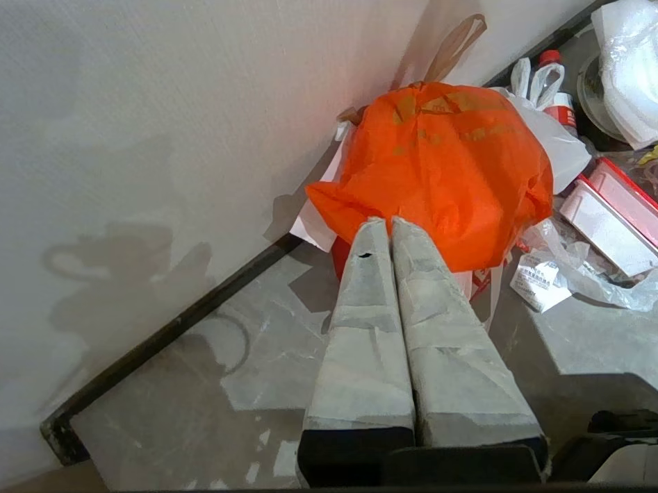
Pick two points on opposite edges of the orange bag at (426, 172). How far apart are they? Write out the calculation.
Actual size ≈ 19.3 cm
Endpoints: (365, 112), (506, 251)
Size in pixels = √((506 - 365)² + (251 - 112)²) = 198 px
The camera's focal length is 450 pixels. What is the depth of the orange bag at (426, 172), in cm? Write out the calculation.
Distance from the camera = focal length · actual size / size in pixels = 450 · 19.3 / 198 = 43.9 cm
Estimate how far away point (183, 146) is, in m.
0.357
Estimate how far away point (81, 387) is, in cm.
63.1
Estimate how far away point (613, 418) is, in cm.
57.9
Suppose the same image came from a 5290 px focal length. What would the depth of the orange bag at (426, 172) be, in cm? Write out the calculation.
Distance from the camera = focal length · actual size / size in pixels = 5290 · 19.3 / 198 = 515.6 cm
